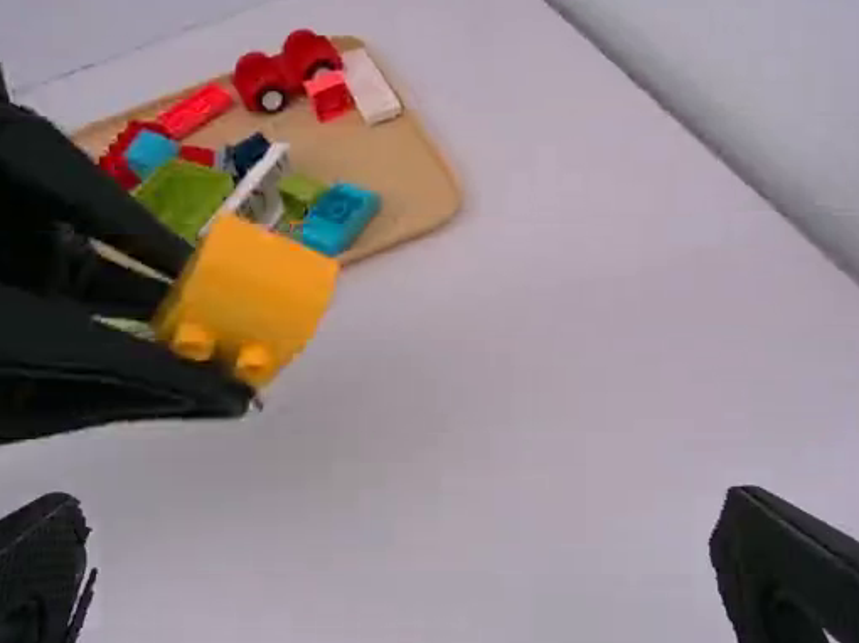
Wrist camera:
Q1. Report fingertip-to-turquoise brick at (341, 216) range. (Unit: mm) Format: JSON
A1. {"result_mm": 385}

